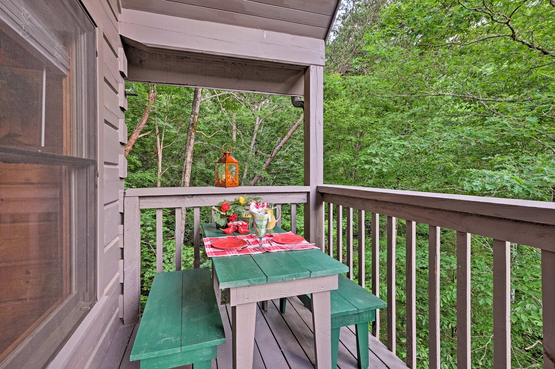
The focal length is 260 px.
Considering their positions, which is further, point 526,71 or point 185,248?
point 185,248

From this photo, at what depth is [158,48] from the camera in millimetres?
1960

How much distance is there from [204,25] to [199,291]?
1.91m

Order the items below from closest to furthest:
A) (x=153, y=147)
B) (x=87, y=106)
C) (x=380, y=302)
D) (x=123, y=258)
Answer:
(x=87, y=106) < (x=380, y=302) < (x=123, y=258) < (x=153, y=147)

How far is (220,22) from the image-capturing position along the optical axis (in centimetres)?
207

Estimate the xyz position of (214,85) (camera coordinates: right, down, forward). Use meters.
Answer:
(-0.65, -1.03, 2.74)

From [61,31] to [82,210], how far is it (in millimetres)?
672

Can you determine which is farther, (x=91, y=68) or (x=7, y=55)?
(x=91, y=68)

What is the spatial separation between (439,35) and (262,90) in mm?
3980

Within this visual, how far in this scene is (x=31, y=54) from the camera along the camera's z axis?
743mm

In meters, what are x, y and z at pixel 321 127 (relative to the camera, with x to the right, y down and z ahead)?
(0.39, -0.51, 2.34)

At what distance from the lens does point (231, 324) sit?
1.23 meters

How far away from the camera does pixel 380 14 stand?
5652mm

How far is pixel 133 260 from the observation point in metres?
1.86

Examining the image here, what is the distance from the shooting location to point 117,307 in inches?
68.7

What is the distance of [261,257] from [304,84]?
5.86ft

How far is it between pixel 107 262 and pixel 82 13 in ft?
4.00

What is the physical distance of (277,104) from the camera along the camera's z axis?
7879 millimetres

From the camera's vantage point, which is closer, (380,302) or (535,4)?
(380,302)

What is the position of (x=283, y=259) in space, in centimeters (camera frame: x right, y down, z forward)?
(3, 37, 131)

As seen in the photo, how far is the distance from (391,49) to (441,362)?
208 inches

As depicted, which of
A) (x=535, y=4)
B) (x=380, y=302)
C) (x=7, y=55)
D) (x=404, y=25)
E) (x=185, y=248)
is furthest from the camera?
(x=185, y=248)

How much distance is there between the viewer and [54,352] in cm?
86
